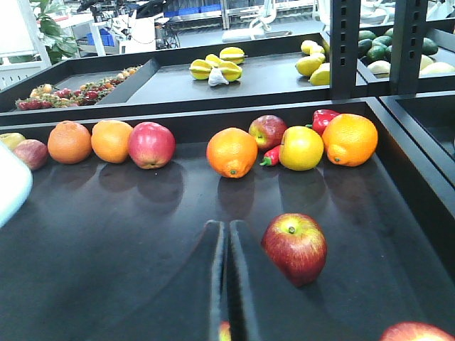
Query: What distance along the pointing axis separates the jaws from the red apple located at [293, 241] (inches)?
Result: Close to 9.2 inches.
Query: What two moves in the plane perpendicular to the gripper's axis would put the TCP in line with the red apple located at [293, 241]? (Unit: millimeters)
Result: Go 77 millimeters to the right and 156 millimeters down.
